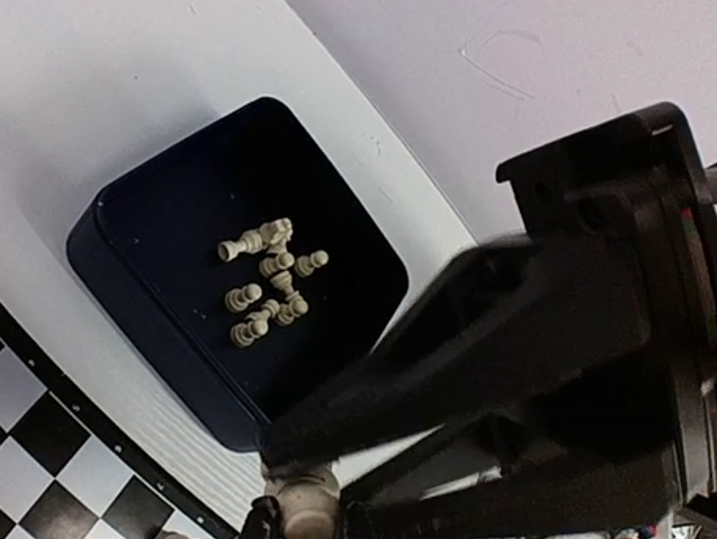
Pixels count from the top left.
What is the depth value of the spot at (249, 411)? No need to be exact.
28 cm
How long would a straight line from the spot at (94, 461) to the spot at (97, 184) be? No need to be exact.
17 cm
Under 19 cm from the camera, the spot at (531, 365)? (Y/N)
Y
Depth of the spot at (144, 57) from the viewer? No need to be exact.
37 cm
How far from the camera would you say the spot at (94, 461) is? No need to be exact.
24 cm
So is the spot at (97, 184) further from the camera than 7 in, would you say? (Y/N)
Y
